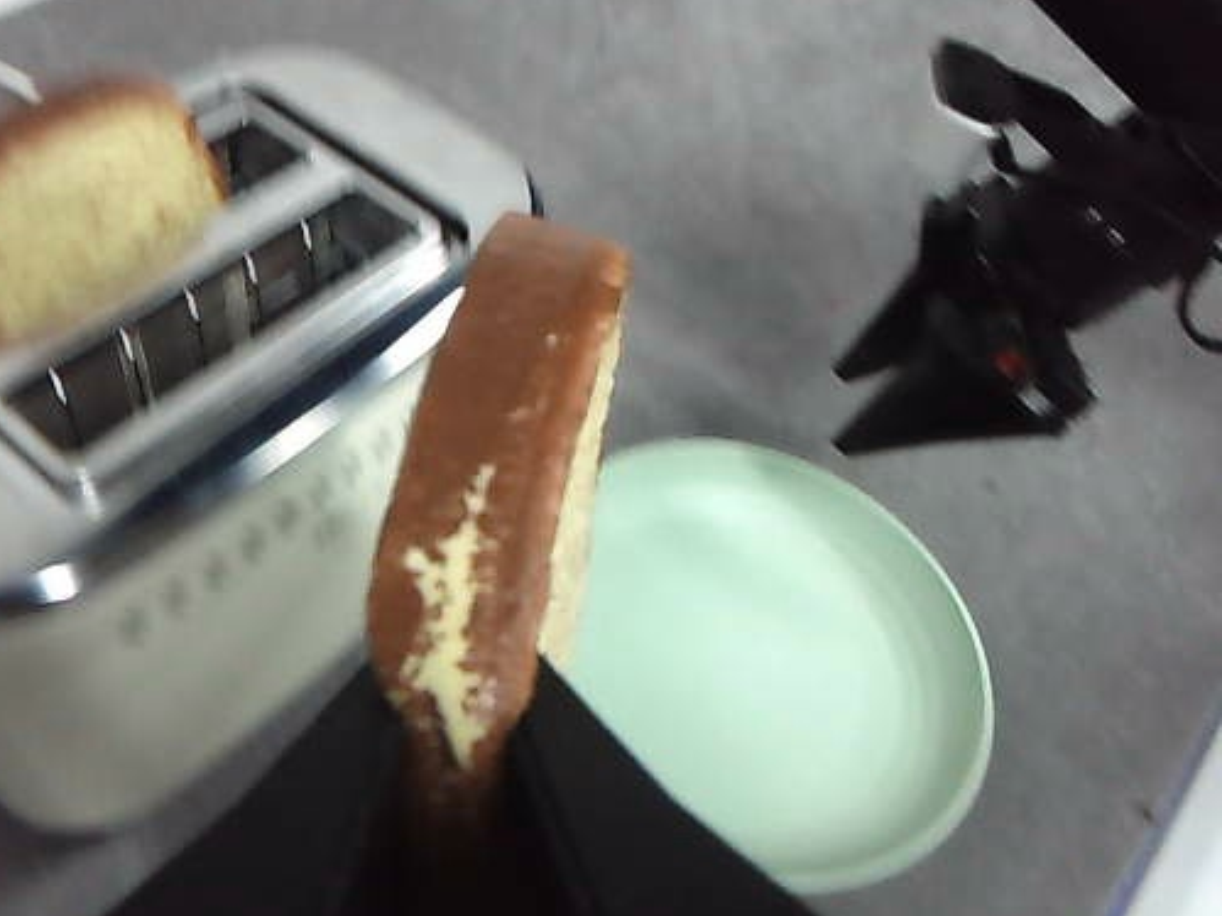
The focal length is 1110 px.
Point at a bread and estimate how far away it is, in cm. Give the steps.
Pixel: (64, 202)
Opposite edges: (2, 123), (97, 303)
Size in the image = √((97 - 2)² + (303 - 123)²) = 204 px
Actual size ≈ 5.9 cm
Depth = focal length × actual size / size in the image = 1110 × 5.9 / 204 = 32.1 cm
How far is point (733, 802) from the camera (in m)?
0.438
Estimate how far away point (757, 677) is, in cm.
47.7
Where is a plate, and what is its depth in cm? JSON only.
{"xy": [777, 647], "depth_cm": 48.6}
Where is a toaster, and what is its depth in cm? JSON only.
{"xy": [91, 537], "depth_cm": 28.6}
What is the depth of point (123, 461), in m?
0.300
